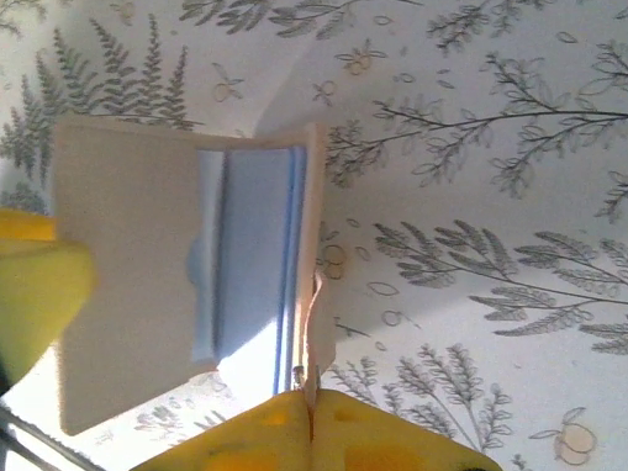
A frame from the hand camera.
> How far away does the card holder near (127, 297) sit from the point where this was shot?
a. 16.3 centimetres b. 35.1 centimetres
a.
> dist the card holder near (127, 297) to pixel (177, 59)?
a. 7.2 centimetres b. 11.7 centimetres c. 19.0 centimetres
b.
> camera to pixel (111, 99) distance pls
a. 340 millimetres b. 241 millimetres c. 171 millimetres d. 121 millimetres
b.
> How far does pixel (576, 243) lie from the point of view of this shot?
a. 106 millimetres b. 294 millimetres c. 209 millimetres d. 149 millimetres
d.
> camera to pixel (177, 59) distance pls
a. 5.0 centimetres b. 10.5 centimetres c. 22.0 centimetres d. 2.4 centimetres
c.
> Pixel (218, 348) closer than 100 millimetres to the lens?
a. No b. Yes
a.
